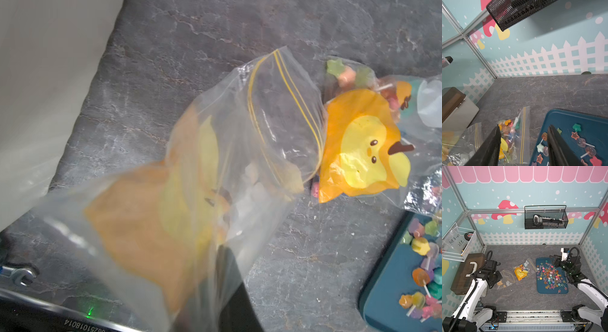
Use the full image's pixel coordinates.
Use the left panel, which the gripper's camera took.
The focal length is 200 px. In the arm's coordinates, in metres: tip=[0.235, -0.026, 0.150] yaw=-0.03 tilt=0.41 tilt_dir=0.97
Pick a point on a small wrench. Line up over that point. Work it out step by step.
Small wrench: at (20, 275)
Spot straight below the gripper: (187, 176)
Error right in the image ≈ -0.175 m
Error up in the image ≈ -0.090 m
Image right, in the arm's axes = (cos(yaw), sin(yaw)) = (cos(-0.03), sin(-0.03)) = (1.000, -0.030)
Image up, in the arm's axes = (-sin(yaw), cos(yaw)) = (0.030, 1.000)
Move = error right × image right + error up × image up = -0.175 × (1.000, -0.030) + (-0.090) × (0.030, 1.000) = (-0.178, -0.085) m
Target = tip + move = (0.235, -0.026) + (-0.178, -0.085) = (0.057, -0.111) m
Distance to move = √((-0.178)² + (-0.085)²) = 0.197 m
Lined up to begin with (within 0.02 m)? 0.197 ≥ 0.02, so no
